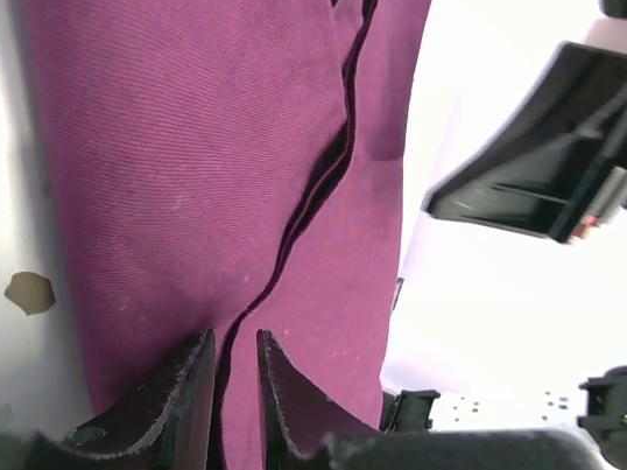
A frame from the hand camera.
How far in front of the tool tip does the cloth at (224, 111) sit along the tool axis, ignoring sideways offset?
2.1 centimeters
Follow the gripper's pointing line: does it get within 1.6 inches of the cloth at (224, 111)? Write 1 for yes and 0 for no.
0
